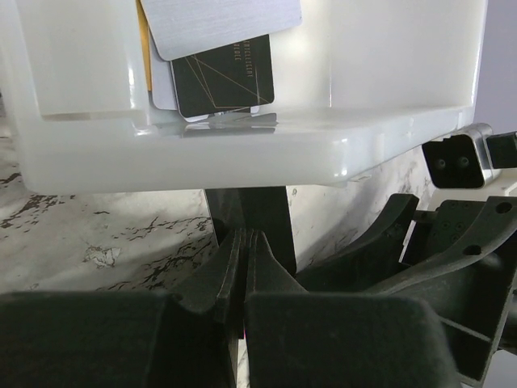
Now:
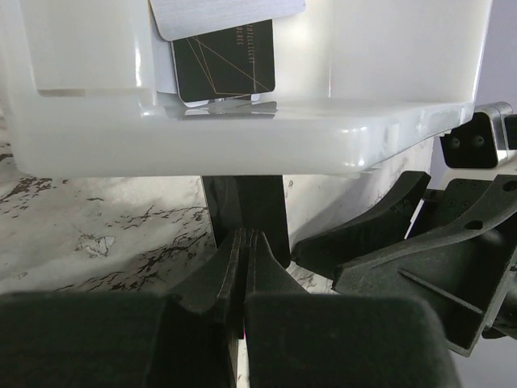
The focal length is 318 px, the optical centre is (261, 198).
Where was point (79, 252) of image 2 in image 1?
[87, 263]
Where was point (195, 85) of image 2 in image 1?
[195, 100]
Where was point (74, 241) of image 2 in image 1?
[82, 253]
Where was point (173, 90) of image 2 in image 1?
[173, 107]
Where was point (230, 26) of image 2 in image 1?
[227, 43]
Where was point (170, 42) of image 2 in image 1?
[170, 62]
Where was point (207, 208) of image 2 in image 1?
[210, 218]
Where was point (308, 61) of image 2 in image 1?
[308, 72]
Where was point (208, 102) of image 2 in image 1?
[207, 116]
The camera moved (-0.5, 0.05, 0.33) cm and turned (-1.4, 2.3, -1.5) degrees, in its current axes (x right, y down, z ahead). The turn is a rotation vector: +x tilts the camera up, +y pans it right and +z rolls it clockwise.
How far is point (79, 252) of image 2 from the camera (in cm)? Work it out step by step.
In image 1: (87, 263)
Lens distortion: small
Without the rotation = (87, 263) rotated by (1.4, -2.3, 1.5) degrees = (69, 252)
Disparity in x = 69 − 79 = -10 px
Pixels from centre = 69 − 261 = -192 px
Depth = (focal length × move right − pixels from centre × move ahead) / disparity = (318 × (-0.5) − (-192) × 0.33) / (-10) = (-159 − (-63.36)) / (-10) = -95.64 / (-10) = 9.6 cm
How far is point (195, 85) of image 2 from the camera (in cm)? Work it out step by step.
In image 1: (195, 100)
Lens distortion: small
Without the rotation = (195, 100) rotated by (1.4, -2.3, 1.5) degrees = (184, 89)
Disparity in x = 184 − 195 = -11 px
Pixels from centre = 184 − 261 = -77 px
Depth = (focal length × move right − pixels from centre × move ahead) / disparity = (318 × (-0.5) − (-77) × 0.33) / (-11) = (-159 − (-25.41)) / (-11) = -133.59 / (-11) = 12.1 cm
